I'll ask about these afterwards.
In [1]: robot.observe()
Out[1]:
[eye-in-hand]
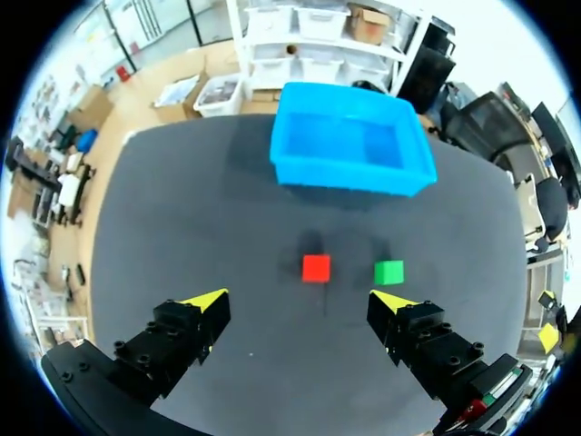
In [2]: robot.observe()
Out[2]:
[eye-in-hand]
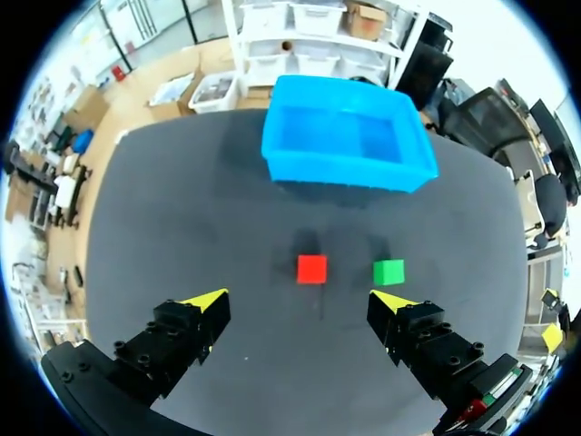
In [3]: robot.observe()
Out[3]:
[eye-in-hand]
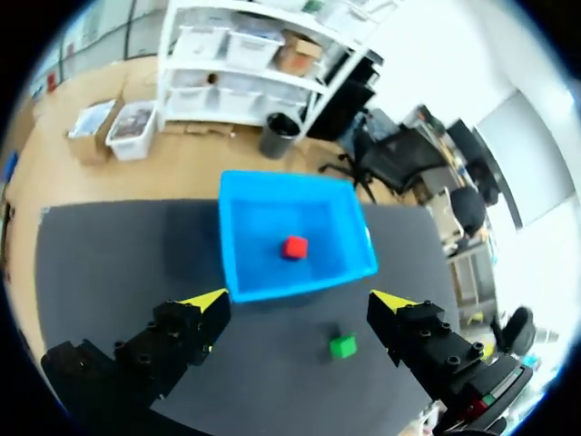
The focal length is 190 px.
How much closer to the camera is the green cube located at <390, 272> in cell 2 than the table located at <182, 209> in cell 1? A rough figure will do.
6 centimetres
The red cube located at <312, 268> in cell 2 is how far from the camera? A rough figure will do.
21 centimetres
